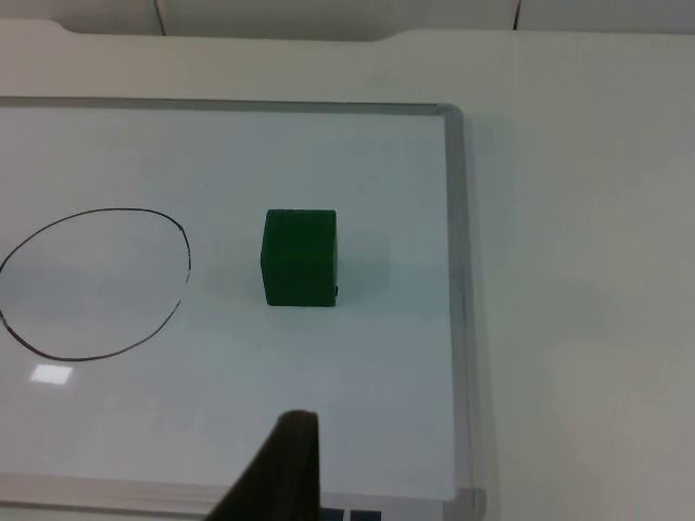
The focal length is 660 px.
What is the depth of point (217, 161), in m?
0.575
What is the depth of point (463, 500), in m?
0.376
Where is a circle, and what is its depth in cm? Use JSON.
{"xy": [92, 282], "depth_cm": 49.2}
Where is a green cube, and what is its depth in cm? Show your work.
Location: (301, 257)
Edge pixels: (299, 210), (299, 305)
Span in the image = 305 - 210 = 95 px
True span ≈ 6.7 cm
Depth = focal length * true span / span in the image = 660 * 6.7 / 95 = 46.5 cm
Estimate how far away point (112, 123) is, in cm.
61.8
